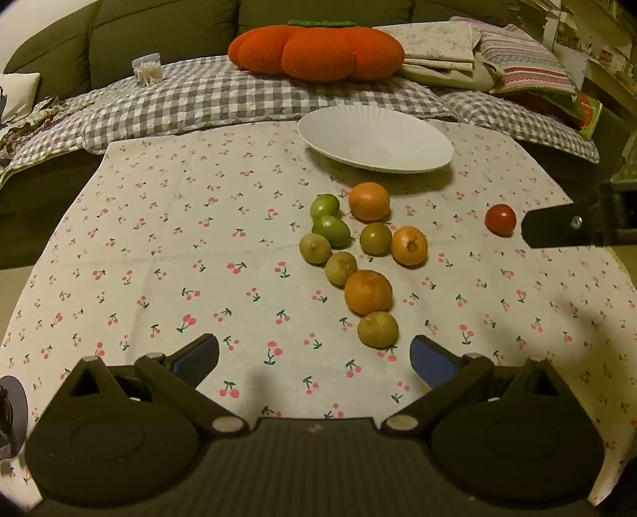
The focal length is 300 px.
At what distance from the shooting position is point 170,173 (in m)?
0.36

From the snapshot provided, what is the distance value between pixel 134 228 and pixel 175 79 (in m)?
0.44

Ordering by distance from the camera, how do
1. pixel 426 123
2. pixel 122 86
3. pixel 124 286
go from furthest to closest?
pixel 122 86
pixel 426 123
pixel 124 286

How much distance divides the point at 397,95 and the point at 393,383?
0.51 meters

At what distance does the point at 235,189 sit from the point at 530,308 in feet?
1.12

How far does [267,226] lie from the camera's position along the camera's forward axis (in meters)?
0.29

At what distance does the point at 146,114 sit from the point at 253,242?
37.4cm

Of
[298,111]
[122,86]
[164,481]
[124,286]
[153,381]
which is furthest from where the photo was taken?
[122,86]

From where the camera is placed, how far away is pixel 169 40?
2.176 ft

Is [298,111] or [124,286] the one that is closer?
[124,286]

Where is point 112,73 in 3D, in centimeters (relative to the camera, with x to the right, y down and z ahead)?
(-70.5, -67.9, 68.5)

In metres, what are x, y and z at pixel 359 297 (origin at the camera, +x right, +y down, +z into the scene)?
(0.032, 0.022, 0.210)

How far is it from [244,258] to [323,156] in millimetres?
198

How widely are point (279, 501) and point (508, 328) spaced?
24.4 centimetres

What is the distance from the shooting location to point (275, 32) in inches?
16.22

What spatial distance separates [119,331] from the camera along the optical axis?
0.20 metres

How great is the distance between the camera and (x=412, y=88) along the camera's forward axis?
1.672 feet

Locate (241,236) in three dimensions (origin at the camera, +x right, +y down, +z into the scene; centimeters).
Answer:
(-7.0, -3.0, 28.0)

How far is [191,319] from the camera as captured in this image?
0.713 ft

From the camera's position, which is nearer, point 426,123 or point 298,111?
point 426,123

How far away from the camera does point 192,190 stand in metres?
0.33

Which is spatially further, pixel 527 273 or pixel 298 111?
pixel 298 111

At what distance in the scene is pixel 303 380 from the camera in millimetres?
190
